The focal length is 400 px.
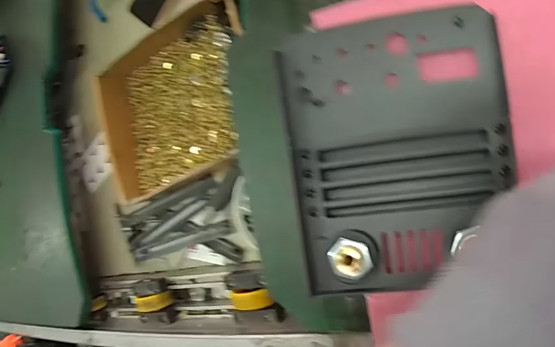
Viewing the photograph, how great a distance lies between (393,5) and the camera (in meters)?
0.26

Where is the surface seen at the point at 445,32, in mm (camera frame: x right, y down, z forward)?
(105, -97, 236)

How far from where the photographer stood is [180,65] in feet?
1.44

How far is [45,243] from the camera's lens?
473 millimetres

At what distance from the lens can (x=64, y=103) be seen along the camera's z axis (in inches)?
22.10

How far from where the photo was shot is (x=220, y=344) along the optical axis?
0.36 m

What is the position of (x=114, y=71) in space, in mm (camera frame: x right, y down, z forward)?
(-199, -125, 443)

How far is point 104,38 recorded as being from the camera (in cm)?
52.1

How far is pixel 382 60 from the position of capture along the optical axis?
25.7cm

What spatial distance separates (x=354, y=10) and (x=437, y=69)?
79 mm

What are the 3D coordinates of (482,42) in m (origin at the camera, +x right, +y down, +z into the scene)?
(0.128, -0.091, 0.227)

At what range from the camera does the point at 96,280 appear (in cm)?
48.8

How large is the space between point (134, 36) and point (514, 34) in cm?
43.9

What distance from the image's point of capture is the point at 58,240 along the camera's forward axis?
455 mm
